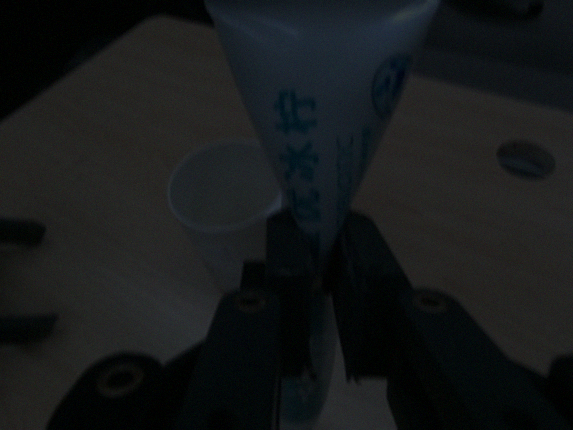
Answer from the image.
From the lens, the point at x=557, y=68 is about 138 centimeters away.
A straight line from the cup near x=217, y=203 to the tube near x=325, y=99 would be 24 centimeters long.
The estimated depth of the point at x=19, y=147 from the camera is 43 centimeters.
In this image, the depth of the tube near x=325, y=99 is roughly 7 centimeters.
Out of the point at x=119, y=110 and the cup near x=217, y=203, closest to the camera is the cup near x=217, y=203.
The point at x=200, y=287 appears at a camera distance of 31 centimeters.
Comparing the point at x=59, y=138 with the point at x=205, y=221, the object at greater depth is the point at x=59, y=138.
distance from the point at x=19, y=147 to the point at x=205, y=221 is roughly 29 centimeters
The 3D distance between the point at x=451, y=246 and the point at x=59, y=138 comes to 42 centimeters.
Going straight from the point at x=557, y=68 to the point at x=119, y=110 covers 154 centimeters.
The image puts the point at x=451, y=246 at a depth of 31 centimeters.
